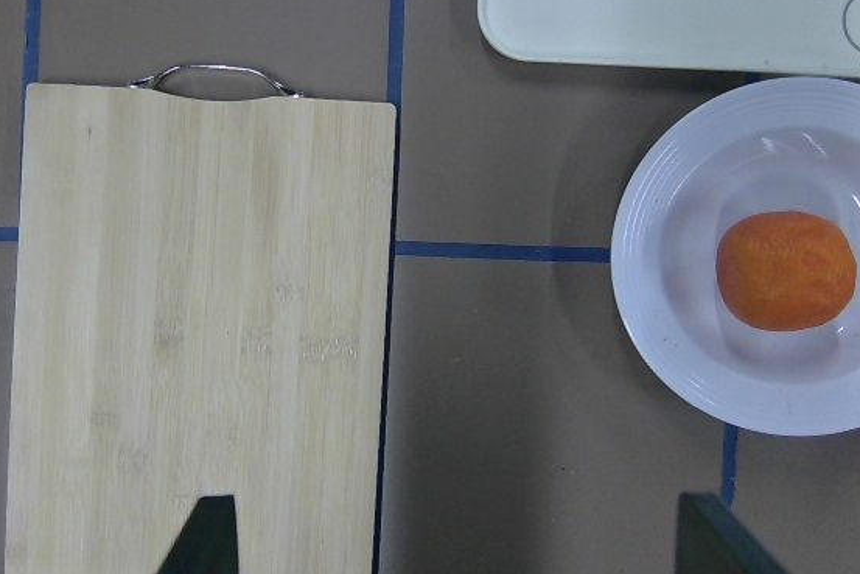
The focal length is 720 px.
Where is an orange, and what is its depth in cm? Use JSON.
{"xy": [786, 266], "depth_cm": 43.3}
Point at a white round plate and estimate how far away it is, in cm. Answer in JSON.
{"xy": [783, 143], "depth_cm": 46.4}
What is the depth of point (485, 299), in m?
0.486
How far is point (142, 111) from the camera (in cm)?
46.0
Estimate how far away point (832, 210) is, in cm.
48.7
